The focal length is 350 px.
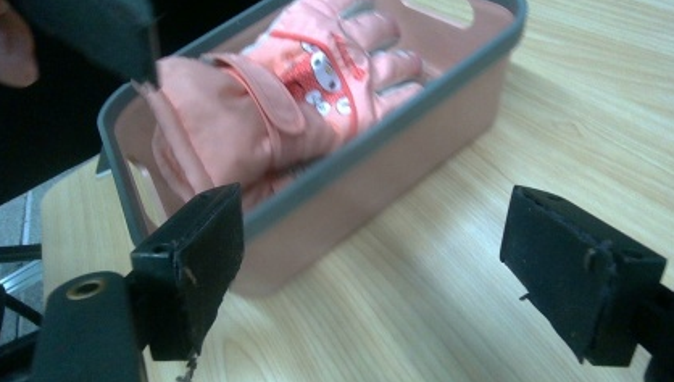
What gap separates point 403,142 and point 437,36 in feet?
0.459

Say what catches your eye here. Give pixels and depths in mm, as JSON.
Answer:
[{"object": "bin", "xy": [384, 158], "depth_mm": 208}]

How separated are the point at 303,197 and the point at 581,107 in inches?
8.95

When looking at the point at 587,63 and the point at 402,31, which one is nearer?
the point at 587,63

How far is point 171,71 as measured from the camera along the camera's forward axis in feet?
0.580

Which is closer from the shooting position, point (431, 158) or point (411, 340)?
point (411, 340)

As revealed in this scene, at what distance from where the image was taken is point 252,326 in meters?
0.231

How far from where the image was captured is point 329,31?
21.2cm

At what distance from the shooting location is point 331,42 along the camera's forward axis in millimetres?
210

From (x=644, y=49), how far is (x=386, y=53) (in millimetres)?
217

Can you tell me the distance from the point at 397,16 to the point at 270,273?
0.839 ft

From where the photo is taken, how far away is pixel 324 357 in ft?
0.685

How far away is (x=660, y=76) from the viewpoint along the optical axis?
10.20 inches

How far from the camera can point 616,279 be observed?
0.061 meters

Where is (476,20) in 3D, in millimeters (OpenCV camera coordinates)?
(100, -123, 249)

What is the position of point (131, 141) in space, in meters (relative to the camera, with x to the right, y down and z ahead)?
(-0.170, -0.041, 0.288)

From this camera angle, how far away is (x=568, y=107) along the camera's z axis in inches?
10.39

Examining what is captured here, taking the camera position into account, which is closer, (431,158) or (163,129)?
(163,129)
